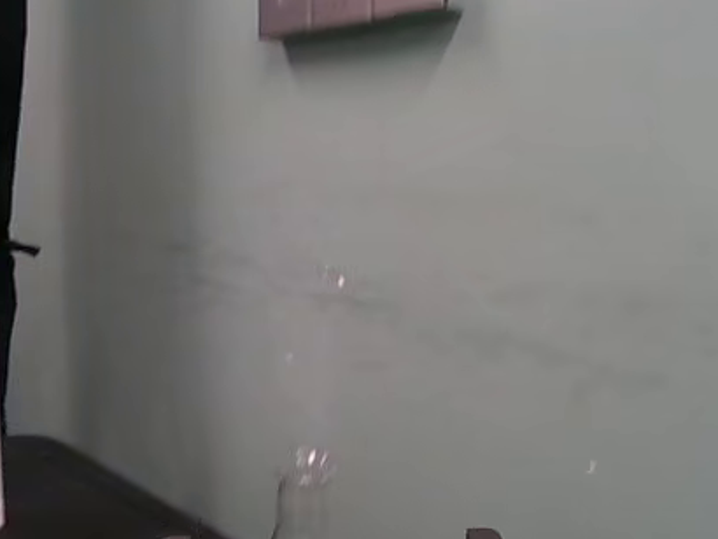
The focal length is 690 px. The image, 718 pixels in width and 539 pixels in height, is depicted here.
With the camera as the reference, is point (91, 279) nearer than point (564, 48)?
No

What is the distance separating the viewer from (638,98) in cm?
63.2

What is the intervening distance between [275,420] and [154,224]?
38.2cm

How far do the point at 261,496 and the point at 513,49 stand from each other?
0.68 meters

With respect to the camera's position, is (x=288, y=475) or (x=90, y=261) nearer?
(x=288, y=475)

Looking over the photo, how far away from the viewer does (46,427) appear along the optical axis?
1.41m

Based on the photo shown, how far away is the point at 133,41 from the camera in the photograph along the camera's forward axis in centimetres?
108.5

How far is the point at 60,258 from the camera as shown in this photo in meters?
1.30

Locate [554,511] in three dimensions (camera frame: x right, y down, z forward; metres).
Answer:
(0.196, 0.246, 0.705)

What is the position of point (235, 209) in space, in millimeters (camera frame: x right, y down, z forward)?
(-175, -84, 967)

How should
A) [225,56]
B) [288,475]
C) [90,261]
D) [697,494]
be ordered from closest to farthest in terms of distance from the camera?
[288,475], [697,494], [225,56], [90,261]

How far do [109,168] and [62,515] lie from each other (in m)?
0.69

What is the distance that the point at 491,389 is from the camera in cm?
74.0

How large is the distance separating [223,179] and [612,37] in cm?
53.9

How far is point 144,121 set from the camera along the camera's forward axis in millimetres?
1085

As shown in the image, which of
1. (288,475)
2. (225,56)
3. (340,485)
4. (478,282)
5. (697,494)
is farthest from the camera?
(225,56)

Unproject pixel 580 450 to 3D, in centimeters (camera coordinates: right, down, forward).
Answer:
(21.4, 17.7, 68.4)

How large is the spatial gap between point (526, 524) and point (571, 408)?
0.460ft

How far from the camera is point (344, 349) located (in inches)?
33.98

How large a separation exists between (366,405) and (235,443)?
0.896 feet

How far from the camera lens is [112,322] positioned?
3.933 ft

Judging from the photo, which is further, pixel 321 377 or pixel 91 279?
pixel 91 279

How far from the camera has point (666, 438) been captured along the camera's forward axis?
634 mm
